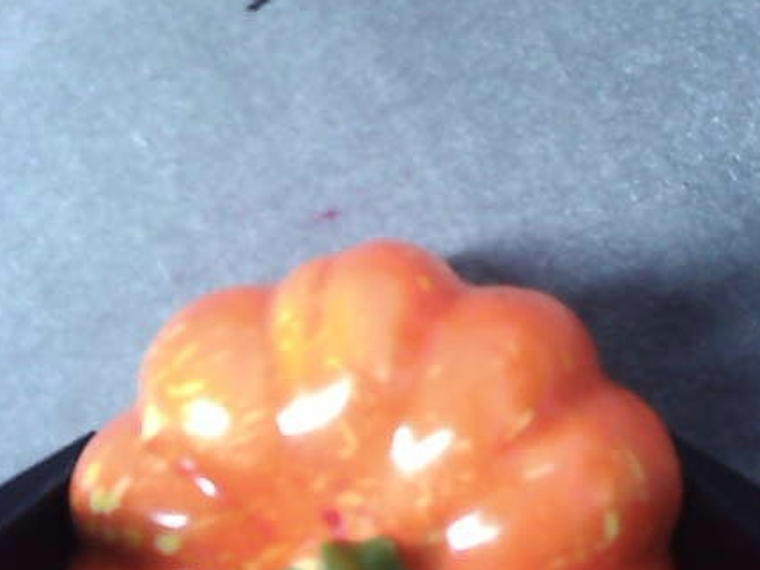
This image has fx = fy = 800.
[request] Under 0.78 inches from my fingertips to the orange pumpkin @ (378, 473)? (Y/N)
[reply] N.
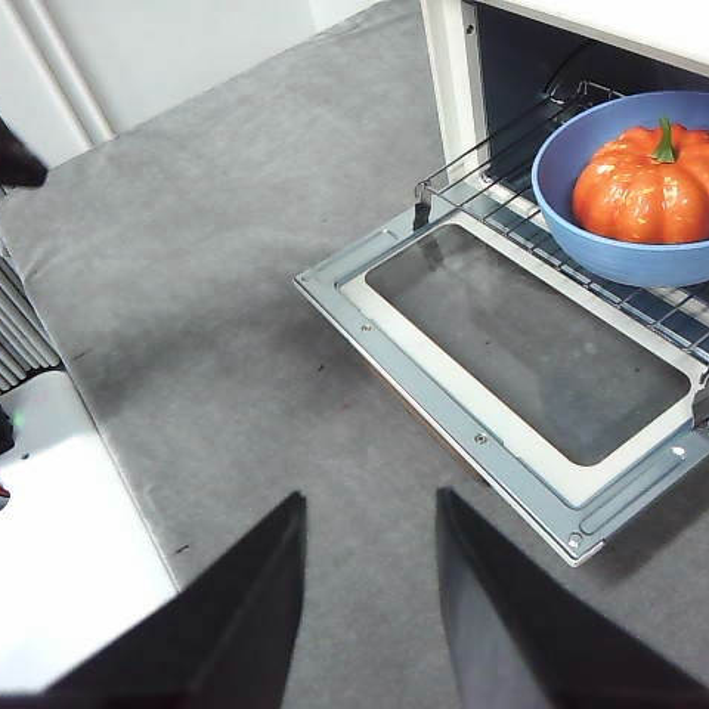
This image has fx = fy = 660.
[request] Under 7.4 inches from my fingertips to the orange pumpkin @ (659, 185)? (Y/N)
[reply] N.
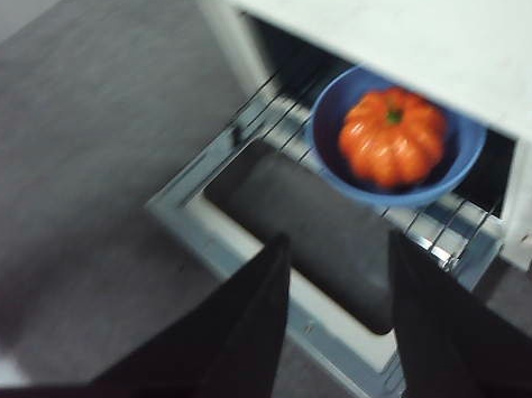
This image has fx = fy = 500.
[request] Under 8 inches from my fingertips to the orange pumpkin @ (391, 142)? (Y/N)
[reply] N.
